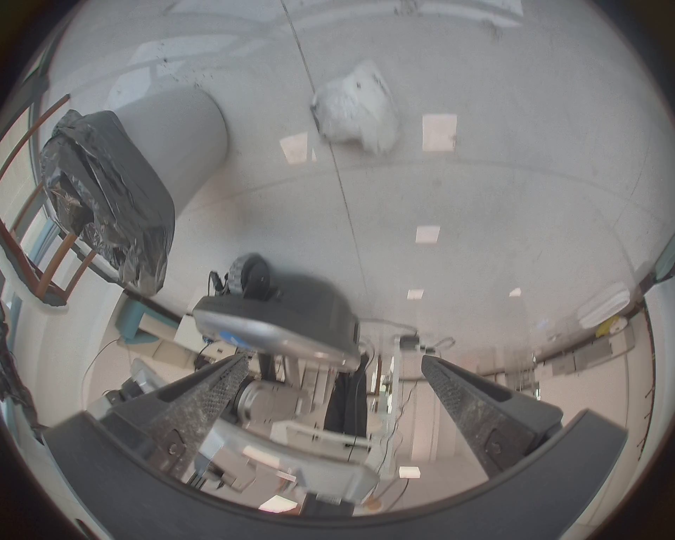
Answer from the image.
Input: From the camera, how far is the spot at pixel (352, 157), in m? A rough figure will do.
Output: Close to 0.27 metres.
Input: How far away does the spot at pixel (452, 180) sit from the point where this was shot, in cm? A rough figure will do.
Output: Depth: 27 centimetres.
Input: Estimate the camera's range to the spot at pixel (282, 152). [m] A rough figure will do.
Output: 0.28 metres or so.
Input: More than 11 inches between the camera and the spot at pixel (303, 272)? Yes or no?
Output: Yes
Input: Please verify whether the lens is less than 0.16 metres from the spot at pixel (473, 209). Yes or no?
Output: No
